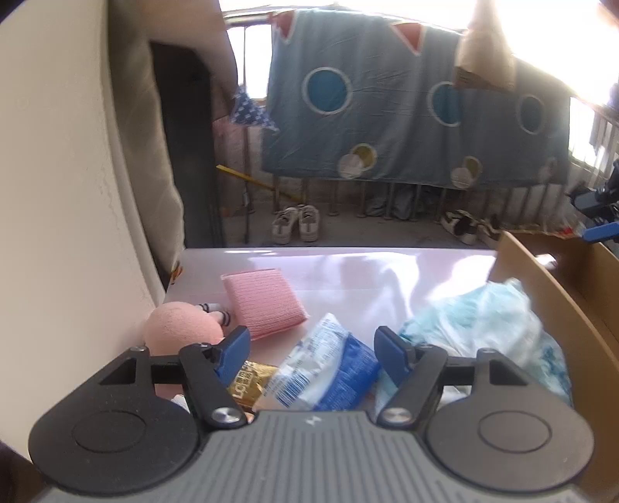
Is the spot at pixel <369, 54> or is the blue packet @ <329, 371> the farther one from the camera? That would be the spot at pixel <369, 54>.
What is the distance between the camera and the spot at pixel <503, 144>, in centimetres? I'd say 115.7 centimeters.
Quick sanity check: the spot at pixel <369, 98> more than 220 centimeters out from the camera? nope
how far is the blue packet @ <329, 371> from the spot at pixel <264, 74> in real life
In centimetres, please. Somewhere around 133.7 centimeters.
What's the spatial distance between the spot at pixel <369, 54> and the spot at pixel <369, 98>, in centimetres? My estimate is 21.9 centimeters.
